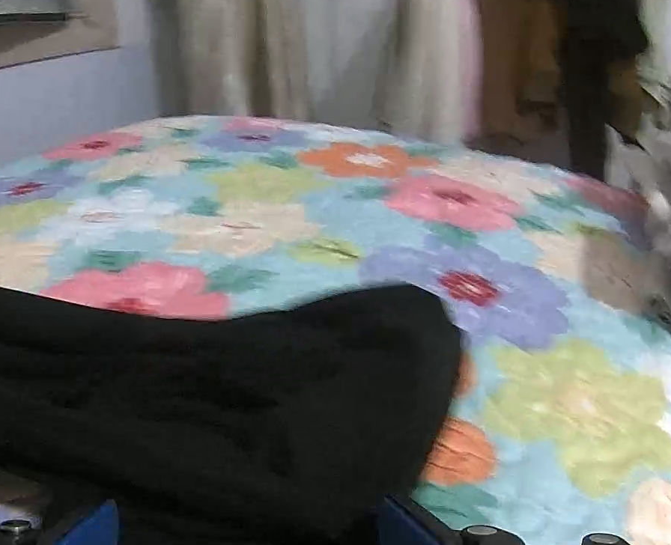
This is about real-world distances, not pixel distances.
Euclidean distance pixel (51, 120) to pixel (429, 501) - 54in
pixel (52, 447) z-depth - 6in
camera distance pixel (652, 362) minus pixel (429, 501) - 4in
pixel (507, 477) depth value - 10in
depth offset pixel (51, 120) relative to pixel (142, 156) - 19in
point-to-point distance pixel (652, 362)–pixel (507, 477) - 7in
